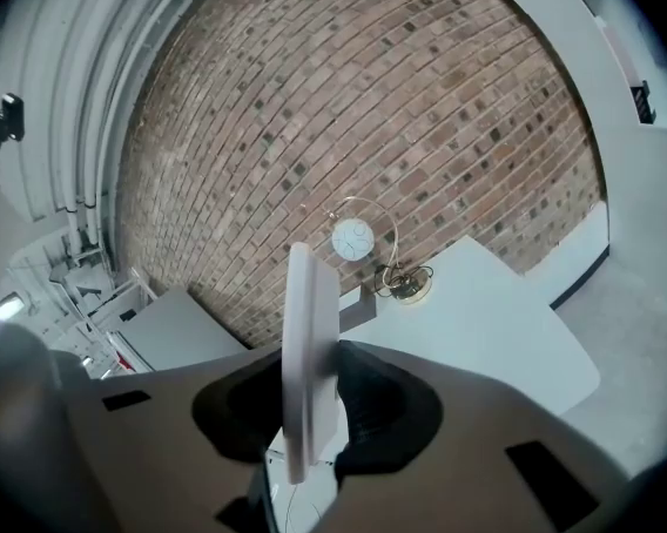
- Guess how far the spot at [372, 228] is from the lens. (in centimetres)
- 65.0 centimetres, roughly.
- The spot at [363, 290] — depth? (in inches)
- 27.5 inches.
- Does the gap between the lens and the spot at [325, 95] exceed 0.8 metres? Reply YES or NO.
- NO
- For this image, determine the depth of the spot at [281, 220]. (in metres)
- Around 0.695 metres.
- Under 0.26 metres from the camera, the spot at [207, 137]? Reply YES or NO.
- NO
